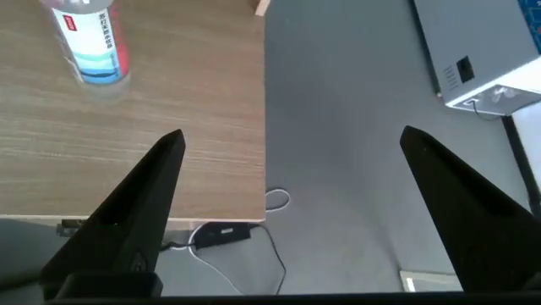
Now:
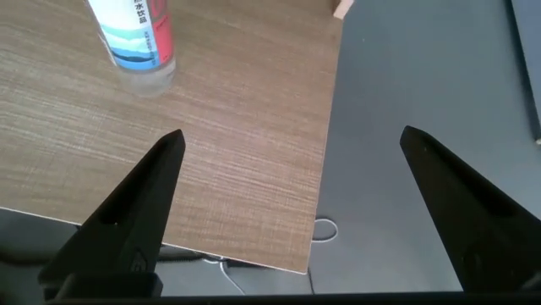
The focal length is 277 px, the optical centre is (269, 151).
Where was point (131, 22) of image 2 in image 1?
[100, 49]
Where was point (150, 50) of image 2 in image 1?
[114, 67]
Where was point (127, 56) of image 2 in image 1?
[94, 73]
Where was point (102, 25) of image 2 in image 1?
[75, 53]
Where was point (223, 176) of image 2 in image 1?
[189, 159]
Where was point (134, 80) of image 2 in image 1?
[100, 92]
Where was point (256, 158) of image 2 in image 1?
[212, 140]
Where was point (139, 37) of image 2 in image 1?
[106, 58]
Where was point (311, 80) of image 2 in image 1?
[245, 72]
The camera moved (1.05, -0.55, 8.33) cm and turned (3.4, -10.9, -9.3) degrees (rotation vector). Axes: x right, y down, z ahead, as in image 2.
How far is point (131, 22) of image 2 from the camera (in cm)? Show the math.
In image 1: (100, 49)
Lens distortion: small
With the camera's turn undone = (100, 49) rotated by (-3.4, 10.9, 9.3) degrees = (183, 56)
Shift in x = 183 - 131 = 52 px
Pixels from centre = 183 - 269 = -86 px
Depth = (focal length · move right - pixels from centre · move ahead) / shift = (277 · 1.05 - (-86) · 8.33) / 52 = (290.85 - (-716.38)) / 52 = 1007.23 / 52 = 19.4 cm
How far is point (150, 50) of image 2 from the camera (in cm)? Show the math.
In image 1: (114, 67)
Lens distortion: small
With the camera's turn undone = (114, 67) rotated by (-3.4, 10.9, 9.3) degrees = (191, 73)
Shift in x = 191 - 150 = 41 px
Pixels from centre = 191 - 269 = -78 px
Depth = (focal length · move right - pixels from centre · move ahead) / shift = (277 · 1.05 - (-78) · 8.33) / 41 = (290.85 - (-649.74)) / 41 = 940.59 / 41 = 22.9 cm
